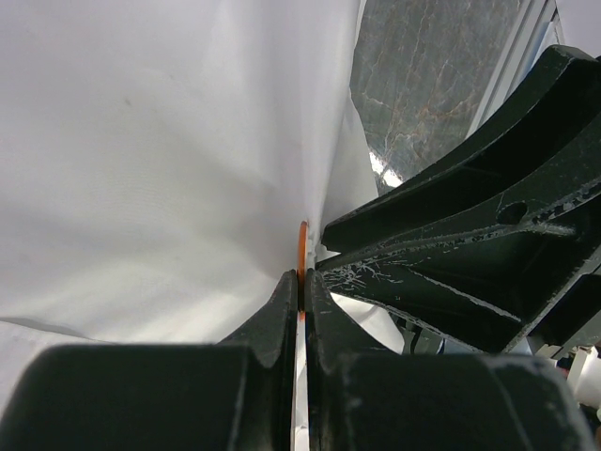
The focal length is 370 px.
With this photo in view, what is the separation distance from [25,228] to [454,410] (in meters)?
0.161

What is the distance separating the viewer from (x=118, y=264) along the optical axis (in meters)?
0.164

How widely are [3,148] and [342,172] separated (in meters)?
0.140

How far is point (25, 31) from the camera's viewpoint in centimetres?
12.6

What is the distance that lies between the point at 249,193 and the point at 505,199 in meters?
0.123

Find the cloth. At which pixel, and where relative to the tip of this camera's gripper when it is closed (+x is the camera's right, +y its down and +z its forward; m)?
[159,159], offset (-0.064, -0.049, 0.014)

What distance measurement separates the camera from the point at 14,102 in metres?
0.128

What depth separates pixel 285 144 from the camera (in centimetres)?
18.9

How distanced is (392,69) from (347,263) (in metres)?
0.182

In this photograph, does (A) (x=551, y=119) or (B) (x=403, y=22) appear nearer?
(A) (x=551, y=119)

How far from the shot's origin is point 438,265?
0.459 feet

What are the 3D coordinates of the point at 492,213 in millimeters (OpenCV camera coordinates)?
(60, -4, 118)

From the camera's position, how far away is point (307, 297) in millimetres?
112

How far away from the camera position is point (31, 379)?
0.031m

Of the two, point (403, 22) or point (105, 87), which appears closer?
point (105, 87)

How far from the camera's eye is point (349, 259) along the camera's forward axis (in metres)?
0.145

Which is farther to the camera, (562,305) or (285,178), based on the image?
(285,178)

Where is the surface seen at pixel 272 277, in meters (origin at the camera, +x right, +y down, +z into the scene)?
(-0.019, 0.029, 0.211)
